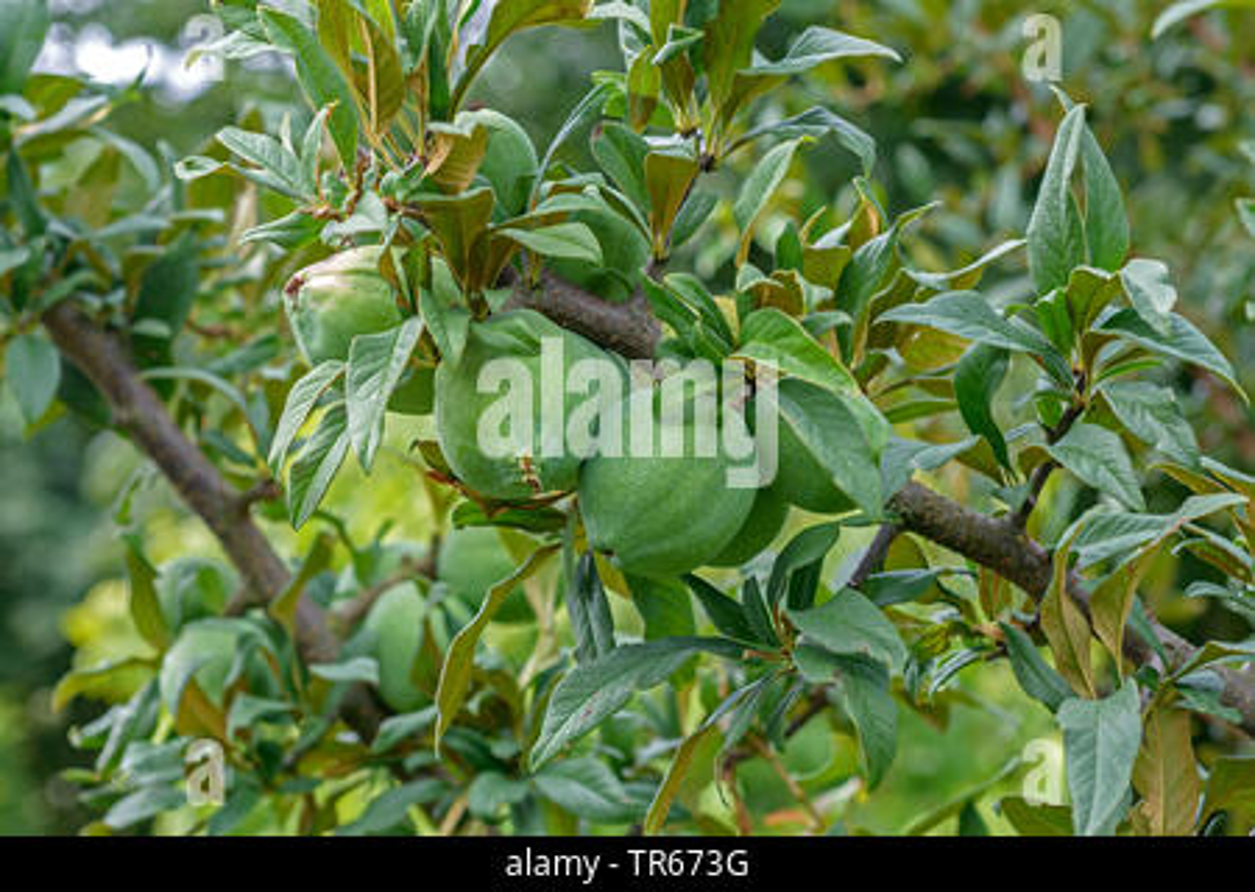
Query: Guess how far the green quince fruit seen at column 665, row 497 is from the lens.
A. 425 millimeters
B. 673 millimeters
C. 268 millimeters
Result: B. 673 millimeters
Query: What's the camera depth reading for the green leaf seen at column 609, row 689?
A. 1326 millimeters
B. 369 millimeters
C. 699 millimeters
D. 194 millimeters
Result: C. 699 millimeters
Query: What's the distance from my viewpoint to the small green fruit seen at column 525, row 430?
A. 678 millimeters
B. 194 millimeters
C. 363 millimeters
D. 1266 millimeters
Result: A. 678 millimeters
Query: What distance separates the spot at column 681, row 335 from the camera?
A. 1493 millimeters
B. 692 millimeters
Result: B. 692 millimeters
Query: camera to the spot at column 573, row 310 distance pls
A. 1331 millimeters
B. 2454 millimeters
C. 722 millimeters
Result: C. 722 millimeters
Query: What is the distance between the camera and the spot at column 634, row 497?
A. 326 millimeters
B. 676 millimeters
C. 157 millimeters
D. 1405 millimeters
Result: B. 676 millimeters
